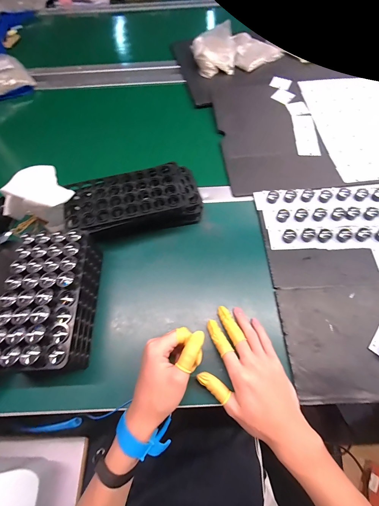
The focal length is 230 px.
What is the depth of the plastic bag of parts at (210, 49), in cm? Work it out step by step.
Edges: (227, 20), (227, 74)
Real span: about 15.9 cm
Apparent span = 74 - 20 = 54 px
Depth = focal length * real span / apparent span = 230 * 15.9 / 54 = 67.7 cm
